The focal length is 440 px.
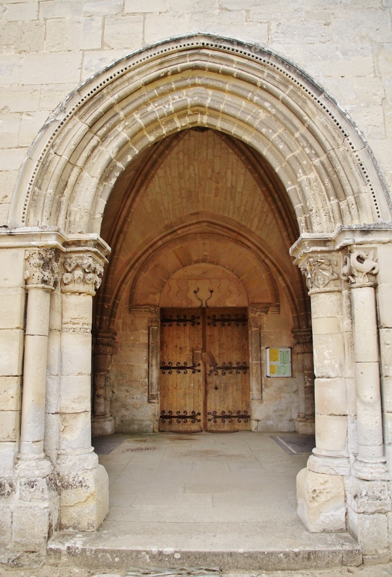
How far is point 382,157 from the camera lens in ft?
11.7

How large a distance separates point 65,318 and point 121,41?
98.1 inches

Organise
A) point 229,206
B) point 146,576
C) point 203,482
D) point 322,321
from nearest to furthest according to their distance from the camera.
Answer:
point 146,576, point 322,321, point 203,482, point 229,206

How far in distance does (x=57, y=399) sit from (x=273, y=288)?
15.9 feet

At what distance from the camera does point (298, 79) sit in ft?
12.2

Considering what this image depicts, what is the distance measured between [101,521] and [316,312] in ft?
7.87

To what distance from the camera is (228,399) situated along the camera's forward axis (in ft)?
24.9

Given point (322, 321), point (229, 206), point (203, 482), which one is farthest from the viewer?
point (229, 206)

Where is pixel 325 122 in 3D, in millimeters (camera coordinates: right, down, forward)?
(1088, -1395, 3672)

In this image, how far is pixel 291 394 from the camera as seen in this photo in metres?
7.33

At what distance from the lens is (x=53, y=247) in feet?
11.6

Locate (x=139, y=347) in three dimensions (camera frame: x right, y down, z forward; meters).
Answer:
(-0.97, 1.02, 7.50)

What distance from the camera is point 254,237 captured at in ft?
24.3

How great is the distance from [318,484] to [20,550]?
2240 mm

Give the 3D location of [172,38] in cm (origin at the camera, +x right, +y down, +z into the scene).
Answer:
(-20, -218, 380)

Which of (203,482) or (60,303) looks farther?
(203,482)

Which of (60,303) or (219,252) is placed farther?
(219,252)

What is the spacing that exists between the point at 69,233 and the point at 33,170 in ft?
1.95

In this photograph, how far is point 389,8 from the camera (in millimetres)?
3854

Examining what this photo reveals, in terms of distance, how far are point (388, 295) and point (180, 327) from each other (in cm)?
482

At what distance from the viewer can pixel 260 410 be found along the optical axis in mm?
7270

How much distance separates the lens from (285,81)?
148 inches
